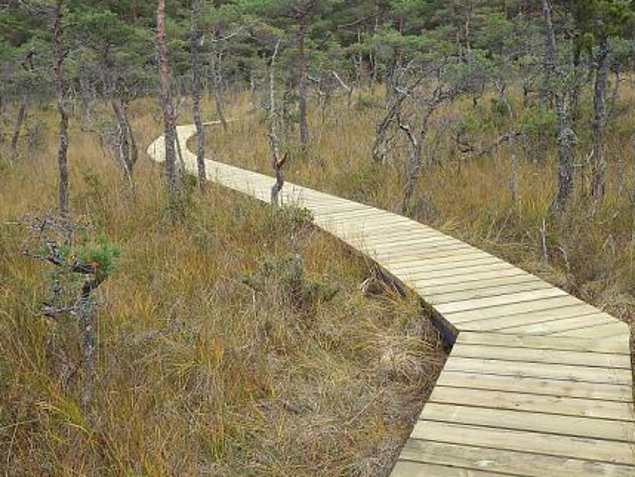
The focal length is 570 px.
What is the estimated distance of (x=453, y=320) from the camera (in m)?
3.60

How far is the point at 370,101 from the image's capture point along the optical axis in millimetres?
15590

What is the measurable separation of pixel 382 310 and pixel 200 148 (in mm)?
4823

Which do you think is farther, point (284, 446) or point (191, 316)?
point (191, 316)

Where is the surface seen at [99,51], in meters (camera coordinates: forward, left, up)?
(13.36, 5.02, 4.33)

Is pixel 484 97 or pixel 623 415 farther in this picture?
pixel 484 97

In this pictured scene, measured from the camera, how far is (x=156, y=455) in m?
2.47

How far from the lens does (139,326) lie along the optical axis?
12.0 ft

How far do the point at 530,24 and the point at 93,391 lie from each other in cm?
1829

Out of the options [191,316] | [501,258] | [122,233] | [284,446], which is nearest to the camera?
[284,446]

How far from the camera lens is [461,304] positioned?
3.85 m

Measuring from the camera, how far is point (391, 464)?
8.68 ft

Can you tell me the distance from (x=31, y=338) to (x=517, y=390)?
272 centimetres

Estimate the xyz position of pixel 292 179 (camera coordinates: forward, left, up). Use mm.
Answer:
(9666, 421, 990)

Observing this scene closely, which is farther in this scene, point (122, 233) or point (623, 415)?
point (122, 233)

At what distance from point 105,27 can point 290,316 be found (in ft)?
38.6

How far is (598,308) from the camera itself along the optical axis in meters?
3.92

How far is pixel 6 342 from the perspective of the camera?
332 centimetres

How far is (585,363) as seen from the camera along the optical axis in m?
2.97

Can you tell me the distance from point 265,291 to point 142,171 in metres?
7.26

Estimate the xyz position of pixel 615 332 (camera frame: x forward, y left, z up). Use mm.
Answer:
(3273, -1741, -550)

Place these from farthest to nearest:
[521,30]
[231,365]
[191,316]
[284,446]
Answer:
[521,30], [191,316], [231,365], [284,446]

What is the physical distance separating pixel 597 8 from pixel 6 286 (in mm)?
7299
